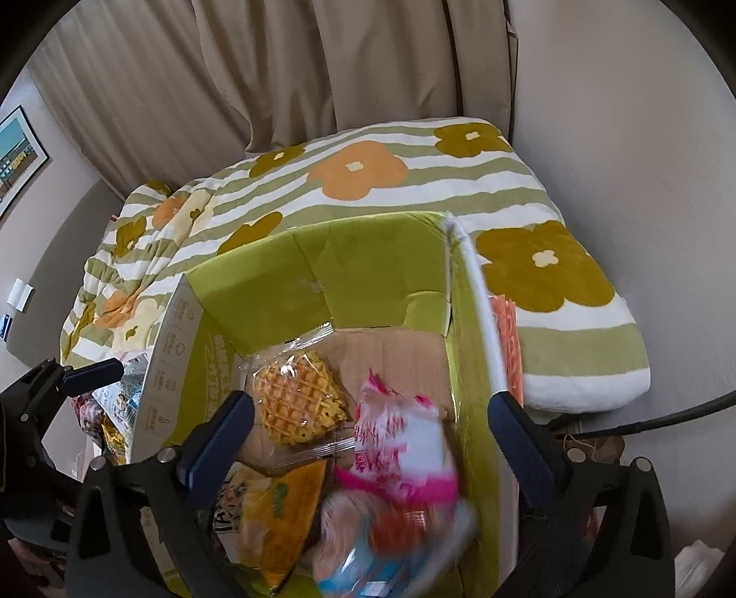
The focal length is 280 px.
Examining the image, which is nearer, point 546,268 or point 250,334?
point 250,334

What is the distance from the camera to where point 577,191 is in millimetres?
588

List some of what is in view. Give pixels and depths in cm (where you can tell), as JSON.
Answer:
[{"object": "wrapped waffle", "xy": [296, 405], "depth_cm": 23.1}, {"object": "striped flowered blanket", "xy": [528, 193], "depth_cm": 55.2}, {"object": "yellow snack bag", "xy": [272, 506], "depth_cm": 15.5}, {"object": "pink strawberry packet", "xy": [400, 441]}, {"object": "green cardboard box", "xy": [349, 257], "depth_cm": 22.2}, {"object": "orange packet", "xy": [506, 335]}]

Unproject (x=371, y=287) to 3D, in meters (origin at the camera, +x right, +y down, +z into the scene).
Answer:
(0.003, -0.023, 0.243)

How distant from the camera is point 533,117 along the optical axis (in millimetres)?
686

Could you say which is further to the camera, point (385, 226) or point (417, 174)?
point (417, 174)

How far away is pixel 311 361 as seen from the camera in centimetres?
24.7

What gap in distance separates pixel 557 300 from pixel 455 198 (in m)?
0.36

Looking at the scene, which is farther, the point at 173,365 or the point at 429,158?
the point at 429,158

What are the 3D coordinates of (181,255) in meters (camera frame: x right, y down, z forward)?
(-0.657, -0.206, 0.816)

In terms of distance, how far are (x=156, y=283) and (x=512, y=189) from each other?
3.679 ft

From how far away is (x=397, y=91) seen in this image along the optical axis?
0.85m

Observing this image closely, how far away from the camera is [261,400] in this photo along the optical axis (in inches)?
9.41

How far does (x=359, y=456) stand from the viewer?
6.71 inches

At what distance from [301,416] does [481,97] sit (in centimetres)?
124.9

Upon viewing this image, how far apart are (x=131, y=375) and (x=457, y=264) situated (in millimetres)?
408

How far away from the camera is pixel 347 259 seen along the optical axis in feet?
0.73

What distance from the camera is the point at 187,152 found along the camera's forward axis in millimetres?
1043
